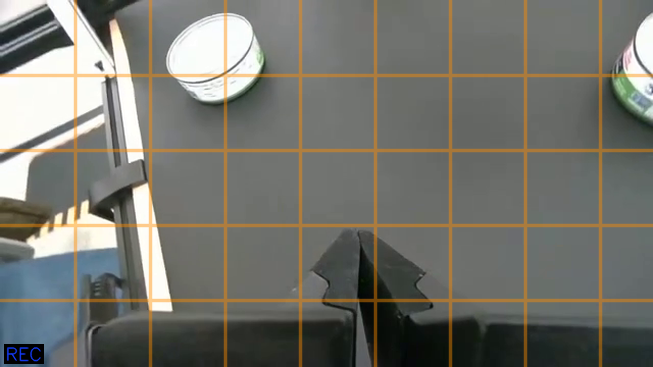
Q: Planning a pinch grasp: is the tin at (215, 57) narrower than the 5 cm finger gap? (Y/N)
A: N
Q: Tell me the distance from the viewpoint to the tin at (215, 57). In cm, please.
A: approximately 29.3 cm
